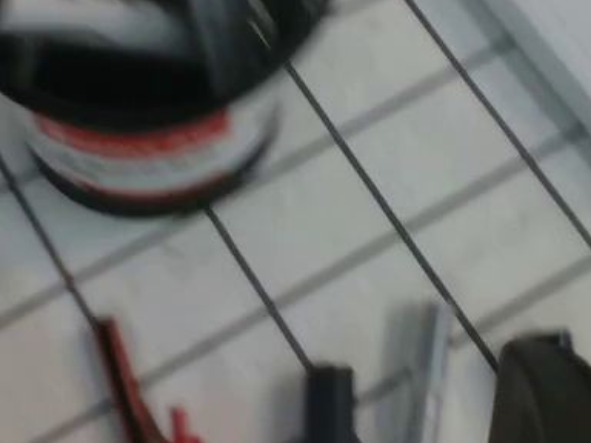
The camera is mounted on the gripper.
### So which is further, the spot at (56, 26) or the spot at (511, 116)?
The spot at (511, 116)

### Which object, the spot at (387, 13) or the spot at (3, 426), has more distance to the camera?
The spot at (387, 13)

### Q: distance between the spot at (387, 13) and the spot at (56, 26)?
14.4 centimeters

### Find which of the spot at (239, 148) and the spot at (333, 103) lies farther from the camera.
The spot at (333, 103)

### Straight-line distance, the spot at (239, 148) to the spot at (511, 116)?
10.5 centimeters

### How far does the camera sit from the spot at (556, 214)?
30.1 centimeters

